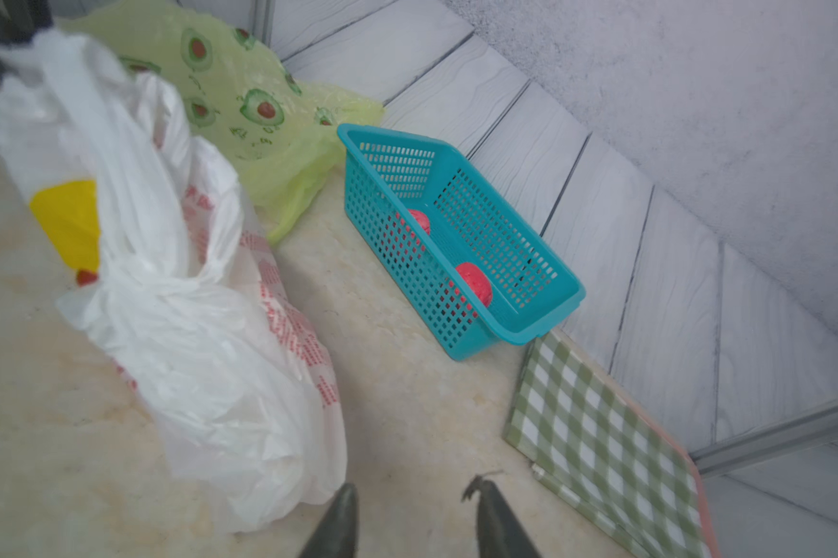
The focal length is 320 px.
Where does the knot at x=169, y=280 lie vertically with respect to the gripper's line of approach, according to the wrist camera in cm? Up by 4 cm.
Project the fingertip-to-knot at x=169, y=280 vector onto the approach axis: how long is it in cm? 6 cm.
am i left of the knot at x=169, y=280
Return a boolean. False
